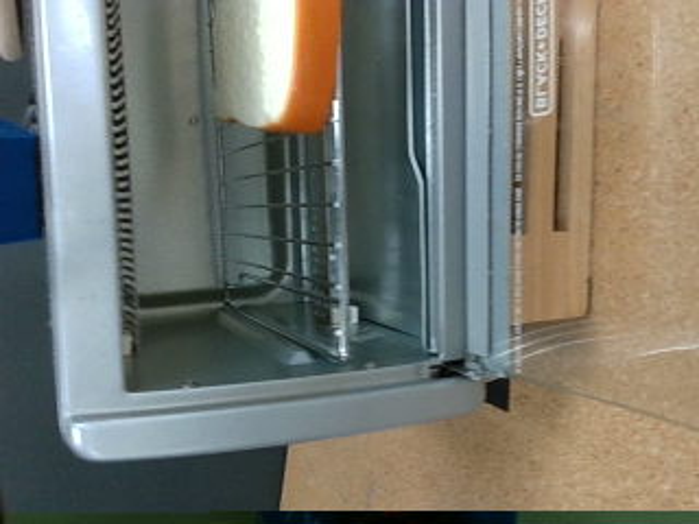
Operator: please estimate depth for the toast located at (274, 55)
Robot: 28.4 centimetres
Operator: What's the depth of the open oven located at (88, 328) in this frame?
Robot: 26.6 centimetres
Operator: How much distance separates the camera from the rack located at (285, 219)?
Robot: 50.5 centimetres
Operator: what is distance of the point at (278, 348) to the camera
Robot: 33.5 centimetres
